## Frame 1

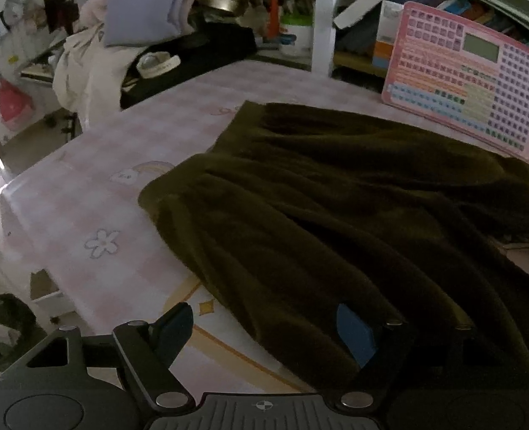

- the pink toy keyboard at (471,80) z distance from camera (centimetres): 42.7
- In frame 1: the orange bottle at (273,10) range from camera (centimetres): 59.2
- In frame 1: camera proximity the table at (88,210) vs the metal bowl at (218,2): table
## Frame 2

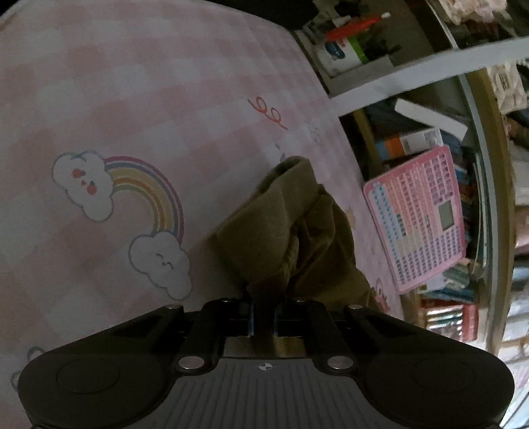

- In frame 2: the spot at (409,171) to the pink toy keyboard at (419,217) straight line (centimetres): 10.6
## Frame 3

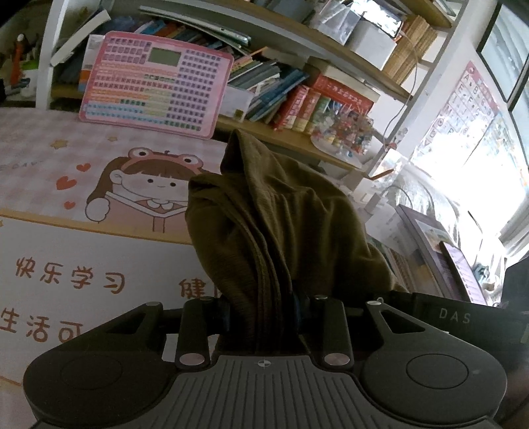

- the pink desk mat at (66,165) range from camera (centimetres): 28.3
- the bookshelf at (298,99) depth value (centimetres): 58.5
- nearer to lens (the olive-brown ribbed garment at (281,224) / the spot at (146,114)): olive-brown ribbed garment at (281,224)
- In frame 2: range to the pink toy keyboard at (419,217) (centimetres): 46.1
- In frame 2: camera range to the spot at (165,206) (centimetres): 14.0
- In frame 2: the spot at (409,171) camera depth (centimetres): 42.5
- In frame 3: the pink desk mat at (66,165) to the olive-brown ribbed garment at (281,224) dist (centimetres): 36.3
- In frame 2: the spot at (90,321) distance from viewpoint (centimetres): 8.9
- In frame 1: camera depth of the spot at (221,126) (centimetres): 43.0
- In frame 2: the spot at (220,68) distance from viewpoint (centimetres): 20.8
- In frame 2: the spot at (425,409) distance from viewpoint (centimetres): 3.4
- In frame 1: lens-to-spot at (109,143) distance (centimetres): 40.7
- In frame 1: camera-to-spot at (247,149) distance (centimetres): 34.1
